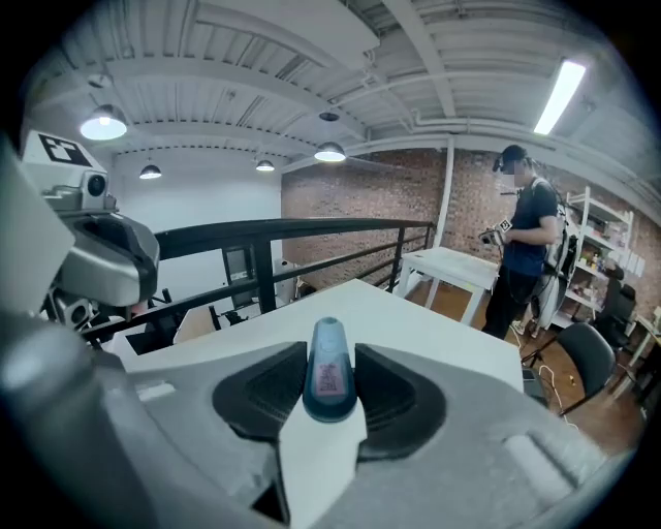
line length the surface at <291, 283> to the surface at <348, 206>: 3.87 m.
line length the surface at <225, 149> to the surface at <328, 194>: 3.67 m.
line length the surface at <247, 276> to the surface at <467, 193>: 7.21 m.
the surface at <291, 283> z distance from camera: 6.19 m.
viewer distance to the surface at <247, 276>: 6.02 m.
the surface at <193, 211> vs the surface at <467, 193> closest: The surface at <467, 193>.
